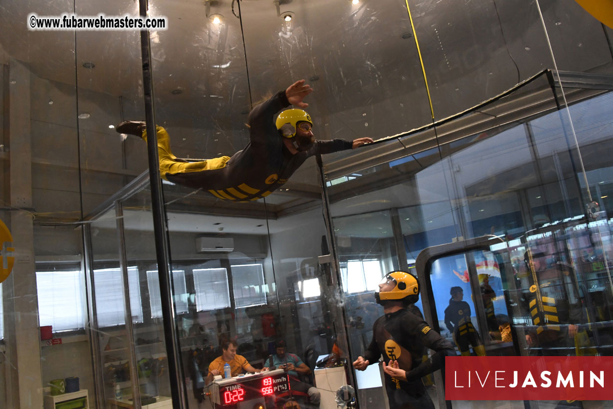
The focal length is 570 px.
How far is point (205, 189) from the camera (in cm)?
378.4
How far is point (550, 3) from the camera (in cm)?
459.1
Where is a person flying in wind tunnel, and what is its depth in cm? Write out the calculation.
Pixel: (257, 155)
Endpoints: (160, 172), (370, 138)
Size in the image = sqrt((370 - 160)^2 + (172 - 138)^2) = 213 px
Physical size ≈ 141.8 cm
Distance = focal length * physical size / size in the image = 570 * 141.8 / 213 = 379.5 cm
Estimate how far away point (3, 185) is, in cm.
345.5
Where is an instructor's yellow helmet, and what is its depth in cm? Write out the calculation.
Pixel: (399, 288)
Endpoints: (374, 292), (419, 285)
Size in the image = sqrt((419 - 374)^2 + (292 - 285)^2) = 46 px
Physical size ≈ 34.1 cm
Distance = focal length * physical size / size in the image = 570 * 34.1 / 46 = 422.5 cm
